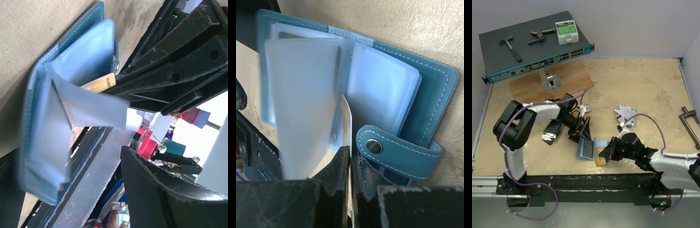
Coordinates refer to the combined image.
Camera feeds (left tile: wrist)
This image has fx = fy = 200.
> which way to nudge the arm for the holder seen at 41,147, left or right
left
